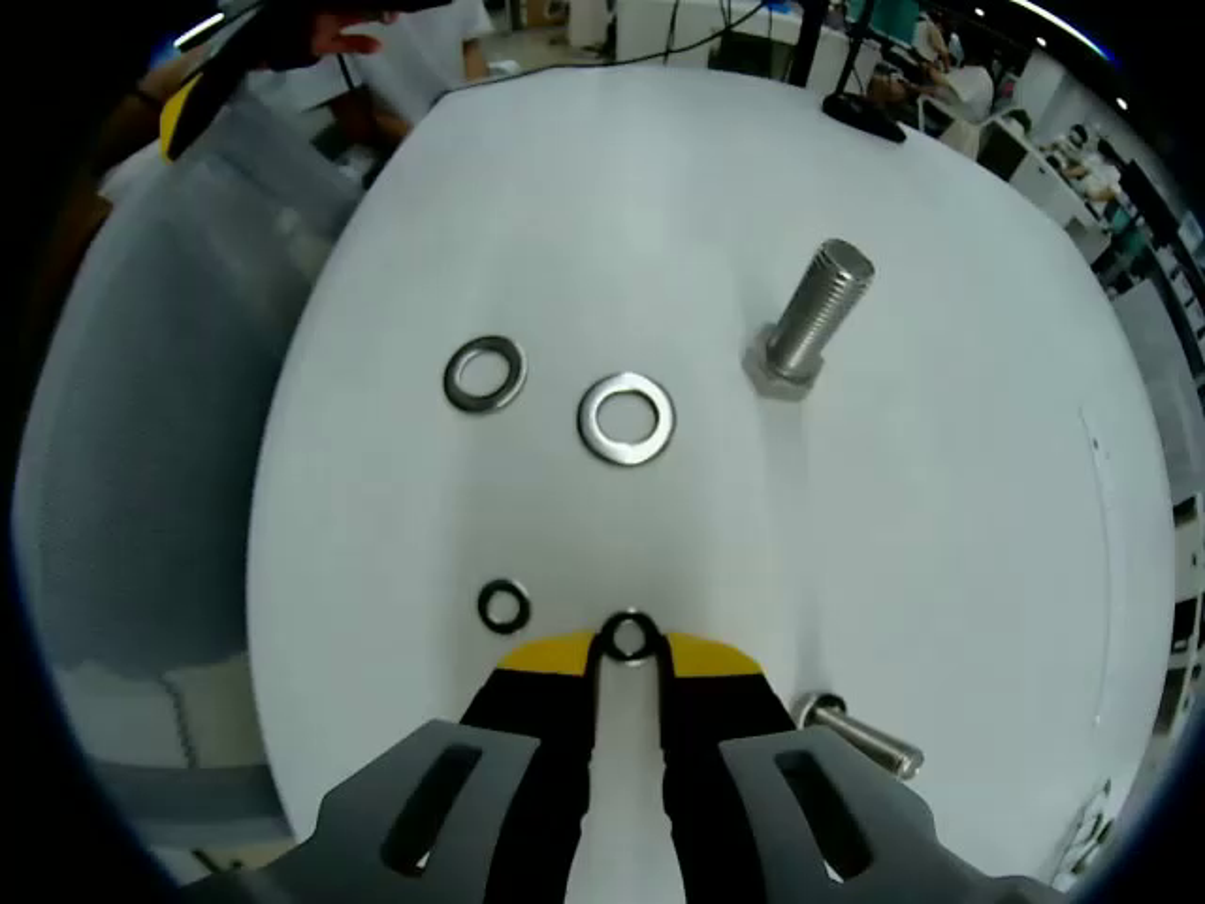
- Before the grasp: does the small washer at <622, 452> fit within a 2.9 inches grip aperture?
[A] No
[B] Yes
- B
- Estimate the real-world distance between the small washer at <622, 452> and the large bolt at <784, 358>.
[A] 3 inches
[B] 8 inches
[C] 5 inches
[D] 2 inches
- A
